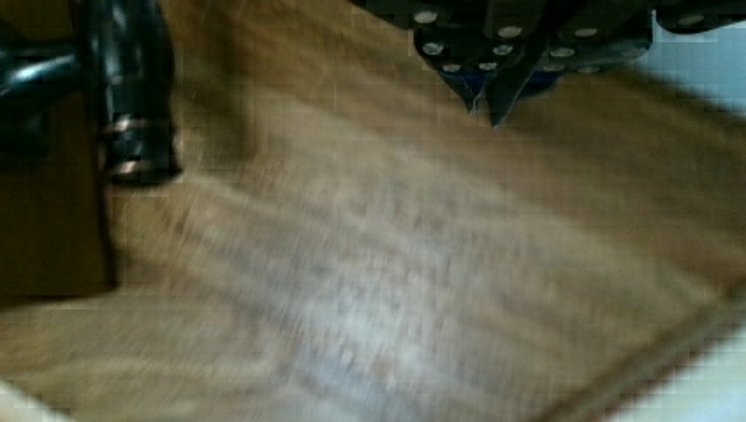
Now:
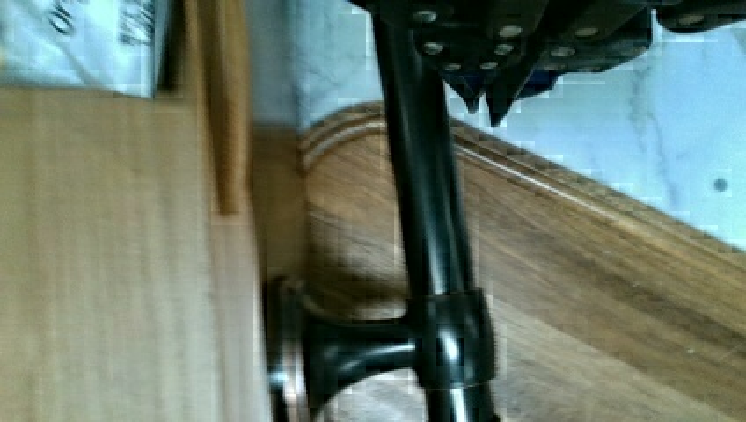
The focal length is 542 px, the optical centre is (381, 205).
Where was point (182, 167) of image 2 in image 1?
out of view
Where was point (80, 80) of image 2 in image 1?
out of view
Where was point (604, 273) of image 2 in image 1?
[351, 51]
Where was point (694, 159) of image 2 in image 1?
out of view
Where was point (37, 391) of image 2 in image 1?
out of view
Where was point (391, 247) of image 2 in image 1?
hidden
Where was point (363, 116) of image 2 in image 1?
out of view
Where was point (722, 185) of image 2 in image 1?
out of view
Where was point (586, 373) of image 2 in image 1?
[332, 149]
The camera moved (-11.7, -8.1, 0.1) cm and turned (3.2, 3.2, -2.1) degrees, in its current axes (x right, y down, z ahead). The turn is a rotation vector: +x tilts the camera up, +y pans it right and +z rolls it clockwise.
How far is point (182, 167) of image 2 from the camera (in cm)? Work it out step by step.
Match in image 1: out of view, so can't triangulate
Depth by eye ≈ 22.2 cm
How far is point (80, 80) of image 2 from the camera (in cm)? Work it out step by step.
Match in image 1: out of view, so can't triangulate
Depth by eye ≈ 20.6 cm
